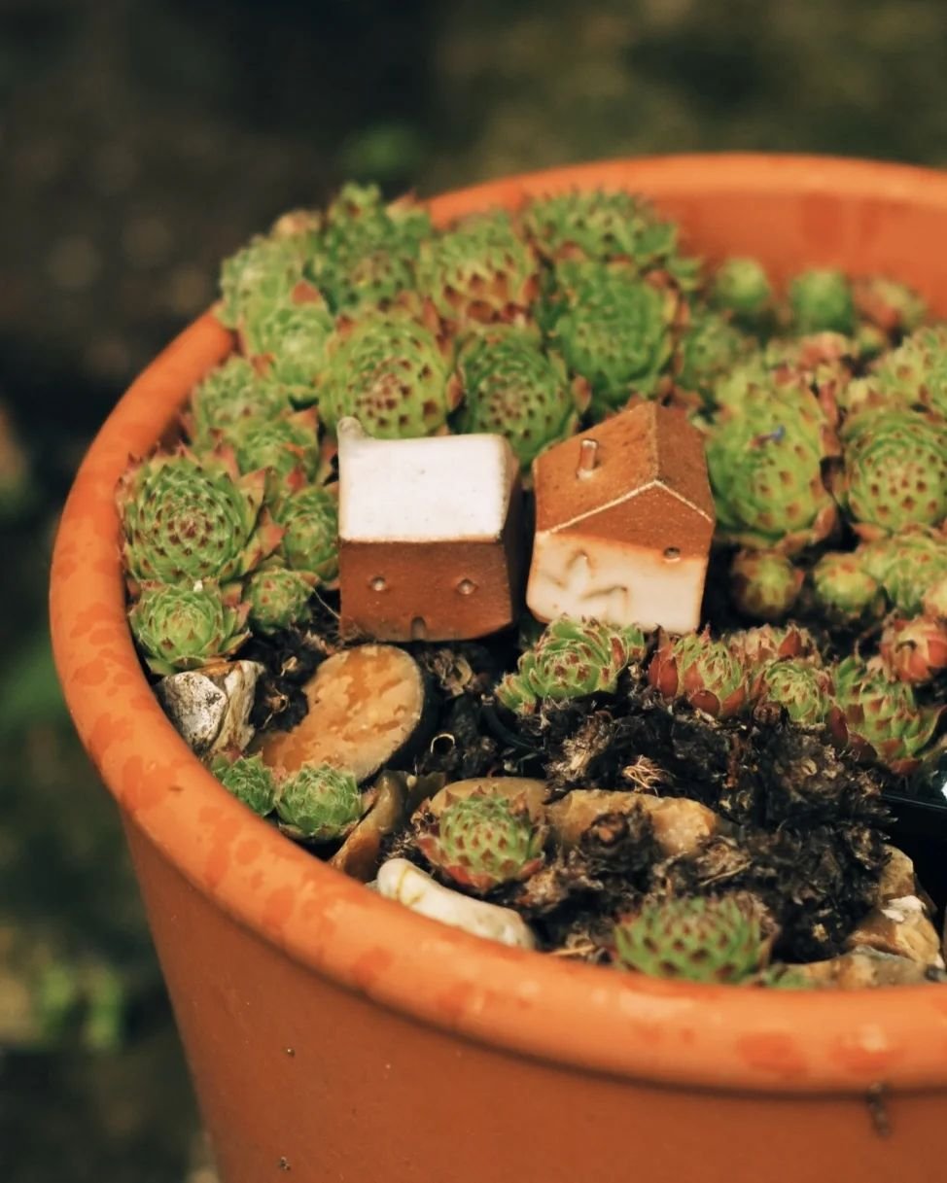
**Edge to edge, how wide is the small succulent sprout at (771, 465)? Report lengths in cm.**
Approximately 1.8 centimetres.

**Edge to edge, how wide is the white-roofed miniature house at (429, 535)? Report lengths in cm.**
Approximately 2.4 centimetres.

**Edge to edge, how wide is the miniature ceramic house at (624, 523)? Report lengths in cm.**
Approximately 2.3 centimetres.

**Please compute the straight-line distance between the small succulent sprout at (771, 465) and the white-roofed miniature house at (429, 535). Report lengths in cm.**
Looks like 5.3 centimetres.

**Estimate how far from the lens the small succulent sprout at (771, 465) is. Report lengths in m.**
Roughly 0.340 metres from the viewpoint.

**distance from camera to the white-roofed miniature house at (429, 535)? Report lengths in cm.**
It's about 31.8 centimetres away.

